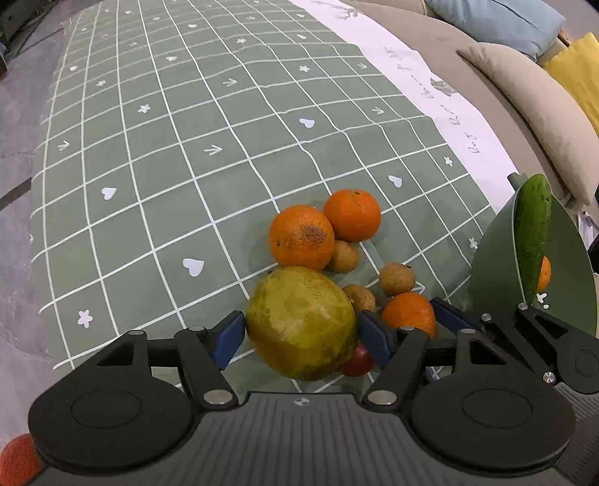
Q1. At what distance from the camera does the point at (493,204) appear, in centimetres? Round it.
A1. 29 centimetres.

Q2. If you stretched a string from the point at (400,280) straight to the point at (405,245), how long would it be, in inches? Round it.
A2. 2 inches.

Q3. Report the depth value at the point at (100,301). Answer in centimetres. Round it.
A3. 16 centimetres.

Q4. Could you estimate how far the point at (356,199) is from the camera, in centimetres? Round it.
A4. 20 centimetres.

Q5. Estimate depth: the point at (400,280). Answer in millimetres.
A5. 196 millimetres.

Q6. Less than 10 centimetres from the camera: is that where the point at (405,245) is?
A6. No.

